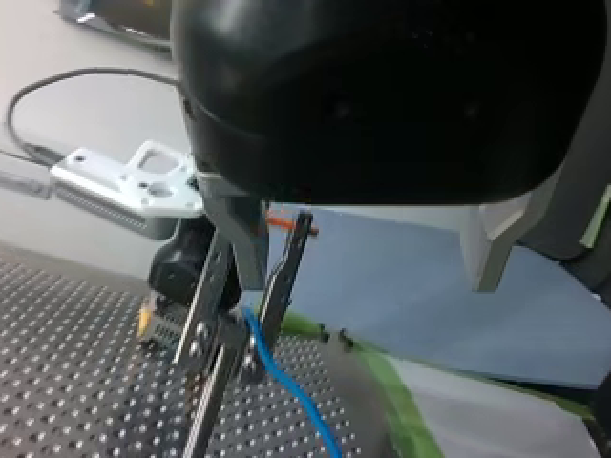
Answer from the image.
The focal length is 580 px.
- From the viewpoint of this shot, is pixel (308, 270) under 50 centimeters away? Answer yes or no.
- No
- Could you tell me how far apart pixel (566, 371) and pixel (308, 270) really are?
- 39.3 centimeters
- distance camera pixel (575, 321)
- 93.5 centimeters
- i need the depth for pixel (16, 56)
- 121.8 centimeters
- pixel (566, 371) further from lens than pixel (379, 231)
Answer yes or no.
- No
